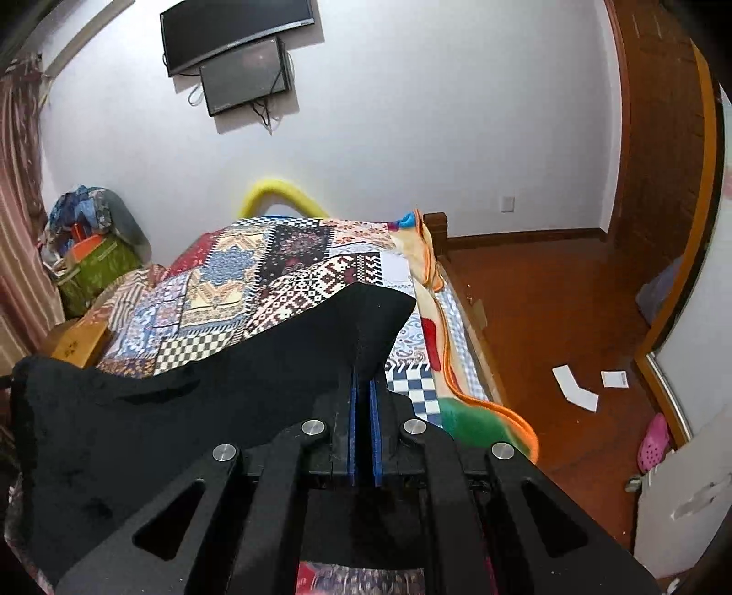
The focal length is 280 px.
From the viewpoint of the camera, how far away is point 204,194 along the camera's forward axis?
1293 mm

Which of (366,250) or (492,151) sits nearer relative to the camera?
(366,250)

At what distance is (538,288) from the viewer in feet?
3.78

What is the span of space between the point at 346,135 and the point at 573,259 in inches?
55.51

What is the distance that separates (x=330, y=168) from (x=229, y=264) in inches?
36.43

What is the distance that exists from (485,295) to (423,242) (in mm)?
661

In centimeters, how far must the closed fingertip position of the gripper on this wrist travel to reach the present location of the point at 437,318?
29.8

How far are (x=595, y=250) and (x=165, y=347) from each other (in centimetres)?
209.5

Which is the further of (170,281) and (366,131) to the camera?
(366,131)

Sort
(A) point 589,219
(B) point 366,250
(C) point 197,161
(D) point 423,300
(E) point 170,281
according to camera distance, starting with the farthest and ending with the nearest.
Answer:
(A) point 589,219 → (C) point 197,161 → (E) point 170,281 → (B) point 366,250 → (D) point 423,300

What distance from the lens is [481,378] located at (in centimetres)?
43.1

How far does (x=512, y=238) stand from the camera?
147.6 centimetres

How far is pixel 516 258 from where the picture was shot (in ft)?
4.43

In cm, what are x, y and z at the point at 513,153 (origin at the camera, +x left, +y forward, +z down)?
(-84.3, 120.3, -81.1)

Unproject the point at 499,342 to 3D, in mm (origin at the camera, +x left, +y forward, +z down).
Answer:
(-538, 971, 145)

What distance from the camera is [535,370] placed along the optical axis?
0.84 metres

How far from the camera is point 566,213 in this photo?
1406 millimetres

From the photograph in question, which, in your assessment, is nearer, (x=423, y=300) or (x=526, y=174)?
(x=423, y=300)

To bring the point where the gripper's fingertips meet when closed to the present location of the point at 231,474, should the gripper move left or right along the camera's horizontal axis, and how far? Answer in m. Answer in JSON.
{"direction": "left", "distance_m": 0.034}

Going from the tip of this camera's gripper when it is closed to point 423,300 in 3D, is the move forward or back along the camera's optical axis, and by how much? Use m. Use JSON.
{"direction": "forward", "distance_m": 0.285}

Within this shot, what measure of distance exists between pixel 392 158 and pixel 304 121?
46.1 centimetres

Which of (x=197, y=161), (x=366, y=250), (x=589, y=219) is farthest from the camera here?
(x=589, y=219)

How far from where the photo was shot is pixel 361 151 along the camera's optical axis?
1.23m

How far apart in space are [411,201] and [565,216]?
107.6 centimetres

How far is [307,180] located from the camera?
4.291 feet

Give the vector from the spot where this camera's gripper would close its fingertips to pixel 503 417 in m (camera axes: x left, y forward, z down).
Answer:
(-0.141, 0.105, 0.074)

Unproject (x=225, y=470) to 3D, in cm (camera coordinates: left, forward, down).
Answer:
(3.5, 6.0, 4.4)
